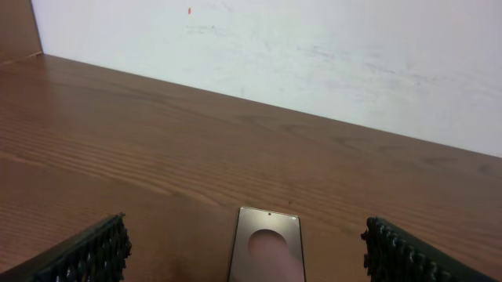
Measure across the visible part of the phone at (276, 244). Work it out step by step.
Physical size ~ 7.6 cm
Edges: (234, 244), (301, 244)
Apparent size = 301 - 234 = 67 px
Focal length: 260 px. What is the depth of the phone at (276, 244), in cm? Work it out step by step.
Distance from the camera = focal length * physical size / apparent size = 260 * 7.6 / 67 = 29.5 cm
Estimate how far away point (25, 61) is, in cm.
54.1
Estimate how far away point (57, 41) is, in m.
0.583
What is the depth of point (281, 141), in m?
0.466
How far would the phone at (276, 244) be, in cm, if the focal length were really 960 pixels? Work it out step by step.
Distance from the camera = focal length * physical size / apparent size = 960 * 7.6 / 67 = 108.9 cm
